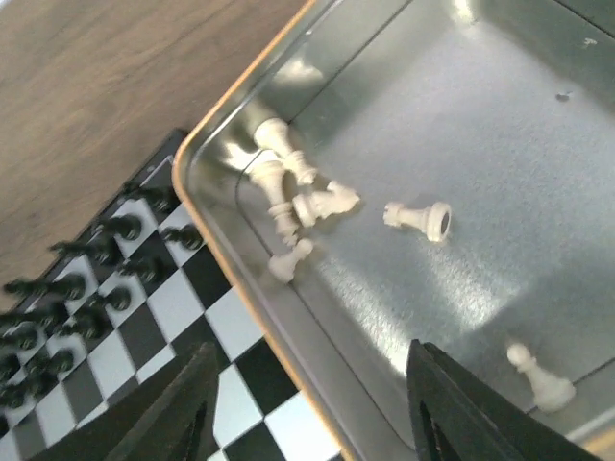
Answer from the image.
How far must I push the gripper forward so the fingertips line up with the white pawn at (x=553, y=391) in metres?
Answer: Around 0.032m to go.
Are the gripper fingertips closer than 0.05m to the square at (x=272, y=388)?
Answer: No.
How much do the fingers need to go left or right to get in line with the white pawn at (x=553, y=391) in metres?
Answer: Something like 0.093m to the right.
